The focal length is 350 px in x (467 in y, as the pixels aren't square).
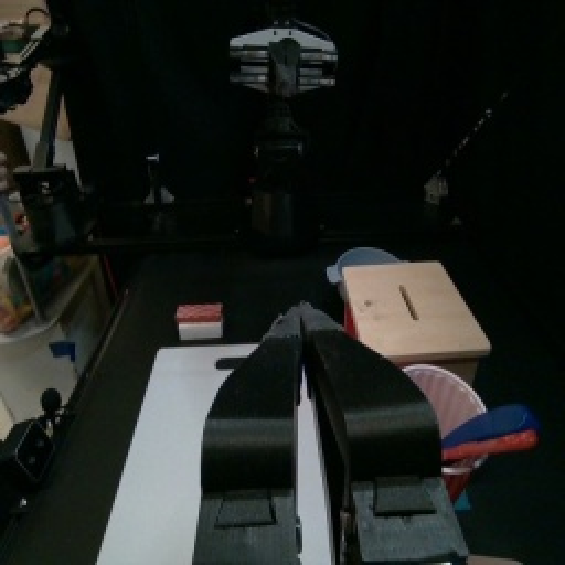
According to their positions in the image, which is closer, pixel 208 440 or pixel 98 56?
pixel 208 440

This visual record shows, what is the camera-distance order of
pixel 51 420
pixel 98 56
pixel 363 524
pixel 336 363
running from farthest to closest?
pixel 98 56, pixel 51 420, pixel 336 363, pixel 363 524

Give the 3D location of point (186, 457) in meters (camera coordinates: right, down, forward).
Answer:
(-0.119, 0.159, 0.417)

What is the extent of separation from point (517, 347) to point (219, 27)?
74.1 centimetres

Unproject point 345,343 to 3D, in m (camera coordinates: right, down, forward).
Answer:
(0.018, 0.014, 0.105)

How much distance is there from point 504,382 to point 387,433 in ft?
1.713

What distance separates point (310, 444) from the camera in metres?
0.427

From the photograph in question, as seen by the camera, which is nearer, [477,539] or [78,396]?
[477,539]

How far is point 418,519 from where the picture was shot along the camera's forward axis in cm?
6.6

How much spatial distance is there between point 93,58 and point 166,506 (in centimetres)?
70.2

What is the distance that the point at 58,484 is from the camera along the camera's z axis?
0.396m

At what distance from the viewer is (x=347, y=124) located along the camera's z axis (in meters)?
0.842

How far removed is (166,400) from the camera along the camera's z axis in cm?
47.5

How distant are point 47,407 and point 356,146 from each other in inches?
29.44

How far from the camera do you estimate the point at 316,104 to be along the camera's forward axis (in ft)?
2.690

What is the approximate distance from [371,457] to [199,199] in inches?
33.61

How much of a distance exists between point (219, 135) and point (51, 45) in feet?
1.131

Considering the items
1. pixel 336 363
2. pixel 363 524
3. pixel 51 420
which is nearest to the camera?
pixel 363 524

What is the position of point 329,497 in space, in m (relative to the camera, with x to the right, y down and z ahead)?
(0.014, 0.048, 0.103)

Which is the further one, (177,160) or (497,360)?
(177,160)

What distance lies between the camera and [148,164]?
825 mm

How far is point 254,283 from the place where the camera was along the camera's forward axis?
0.661 metres

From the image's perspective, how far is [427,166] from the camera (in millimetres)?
895
